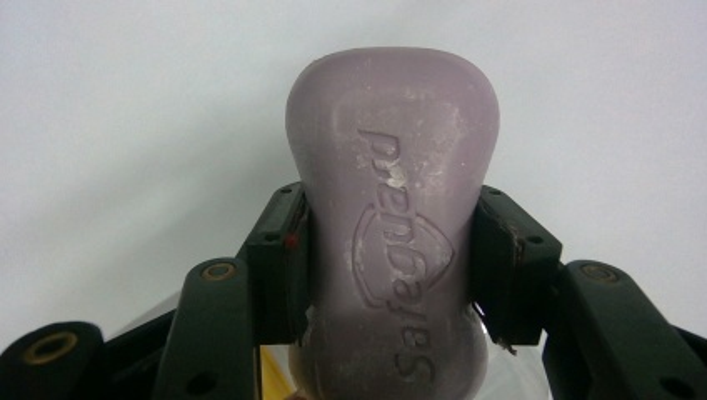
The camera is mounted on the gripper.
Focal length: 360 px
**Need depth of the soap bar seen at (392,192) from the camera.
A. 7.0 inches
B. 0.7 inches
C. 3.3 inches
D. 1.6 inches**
C

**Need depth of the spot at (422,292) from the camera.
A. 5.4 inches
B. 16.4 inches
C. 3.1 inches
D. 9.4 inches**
C

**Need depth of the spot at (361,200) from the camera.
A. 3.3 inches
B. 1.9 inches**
A

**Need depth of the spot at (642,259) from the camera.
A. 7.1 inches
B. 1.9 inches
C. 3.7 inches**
A

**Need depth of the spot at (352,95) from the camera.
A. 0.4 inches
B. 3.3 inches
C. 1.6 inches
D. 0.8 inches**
B

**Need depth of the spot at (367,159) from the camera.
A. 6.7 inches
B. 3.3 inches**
B

